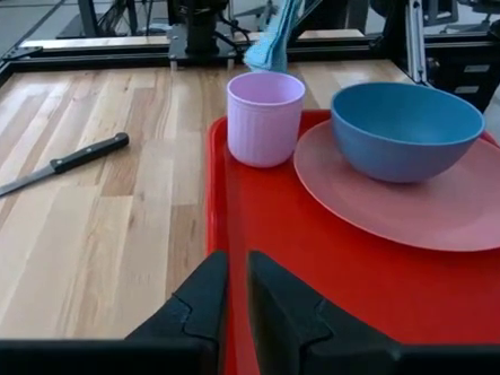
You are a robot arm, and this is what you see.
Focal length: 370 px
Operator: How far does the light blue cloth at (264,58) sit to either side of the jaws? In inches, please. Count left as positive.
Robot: -2.3
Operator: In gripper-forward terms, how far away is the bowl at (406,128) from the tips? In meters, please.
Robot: 0.361
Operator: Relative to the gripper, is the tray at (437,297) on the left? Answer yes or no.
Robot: no
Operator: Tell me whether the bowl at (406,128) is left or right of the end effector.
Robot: right
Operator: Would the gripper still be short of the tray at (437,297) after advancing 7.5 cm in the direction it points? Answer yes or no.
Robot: yes
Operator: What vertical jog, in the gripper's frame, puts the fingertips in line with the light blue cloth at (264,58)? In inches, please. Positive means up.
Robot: 2.9
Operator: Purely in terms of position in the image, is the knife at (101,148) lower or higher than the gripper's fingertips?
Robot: higher
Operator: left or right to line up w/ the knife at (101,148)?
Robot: left
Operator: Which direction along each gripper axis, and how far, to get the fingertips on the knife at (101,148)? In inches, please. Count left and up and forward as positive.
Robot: 6.0, -1.4, 14.9
